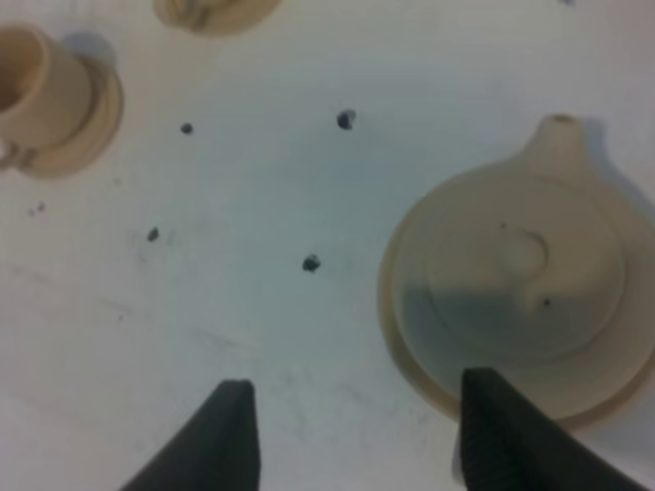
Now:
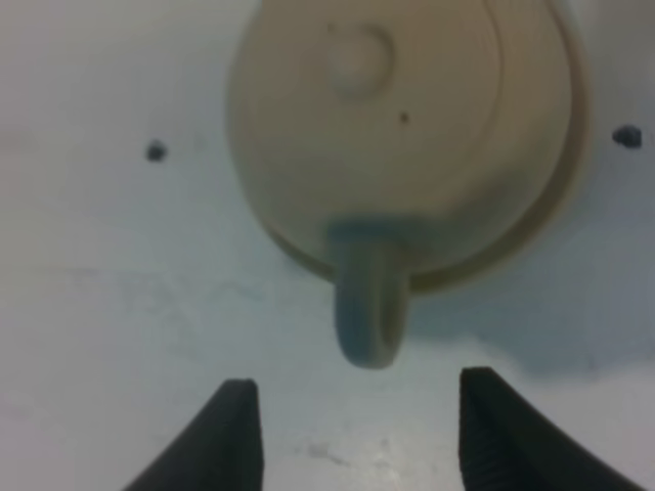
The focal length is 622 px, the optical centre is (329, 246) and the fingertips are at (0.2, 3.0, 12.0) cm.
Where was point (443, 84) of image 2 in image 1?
[580, 287]
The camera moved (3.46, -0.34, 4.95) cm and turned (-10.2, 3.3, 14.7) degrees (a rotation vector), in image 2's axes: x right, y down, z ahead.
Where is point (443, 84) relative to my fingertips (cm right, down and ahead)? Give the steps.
In image 1: (580, 287)
Lens distortion: small
Corrected for the turn = (580, 287) rotated by (10.2, -3.3, -14.7) degrees = (531, 117)
Disparity in x = 531 - 443 = 88 px
Pixels from centre = 531 - 329 = 202 px
Depth = (focal length * move right - pixels from centre * move ahead) / disparity = (622 * 3.46 - 202 * 4.95) / 88 = (2152.12 - 999.9) / 88 = 1152.22 / 88 = 13.1 cm
Right of the camera = (x - centre x) * depth / focal length = (443 - 329) * 13.1 / 622 = 2.4 cm
Down from the camera = (y - centre y) * depth / focal length = (84 - 246) * 13.1 / 622 = -3.4 cm
Offset = (right, down, depth) - fingertips = (2.4, -3.4, 13.1) - (0.2, 3.0, 12.0) = (2.2, -6.4, 1.1) cm
Between the fingers? no
